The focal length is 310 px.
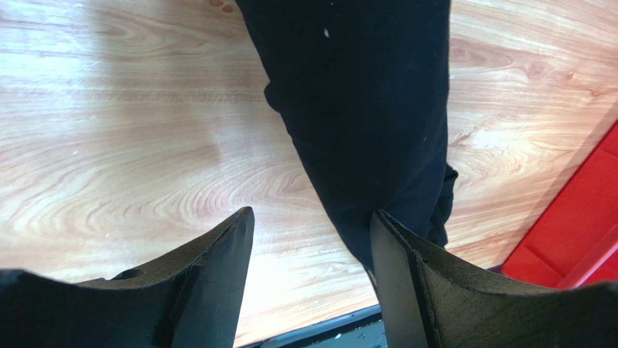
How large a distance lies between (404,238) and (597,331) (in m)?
0.070

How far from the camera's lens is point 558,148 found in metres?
0.316

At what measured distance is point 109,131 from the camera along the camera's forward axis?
0.135 metres

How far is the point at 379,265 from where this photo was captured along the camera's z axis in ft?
0.424

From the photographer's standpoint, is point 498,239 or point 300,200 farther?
point 498,239

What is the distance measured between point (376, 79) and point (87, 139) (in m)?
0.125

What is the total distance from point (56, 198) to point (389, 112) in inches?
6.10

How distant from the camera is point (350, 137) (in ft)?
0.465

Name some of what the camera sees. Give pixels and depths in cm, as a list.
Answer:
- black cloth t-shirt (363, 109): 13.5 cm

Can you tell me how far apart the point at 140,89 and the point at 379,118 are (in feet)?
0.336

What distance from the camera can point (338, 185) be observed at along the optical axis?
0.152m

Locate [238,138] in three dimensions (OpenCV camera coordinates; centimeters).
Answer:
(-3.9, -2.0, 16.2)

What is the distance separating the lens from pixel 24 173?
0.130 meters

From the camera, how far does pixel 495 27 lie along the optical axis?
7.54 inches

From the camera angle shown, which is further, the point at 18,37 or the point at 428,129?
the point at 428,129

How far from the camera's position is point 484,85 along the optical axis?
0.217 metres

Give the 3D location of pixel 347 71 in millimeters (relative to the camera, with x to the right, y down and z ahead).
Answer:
(14, -43, 127)

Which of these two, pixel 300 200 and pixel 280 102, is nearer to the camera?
pixel 280 102
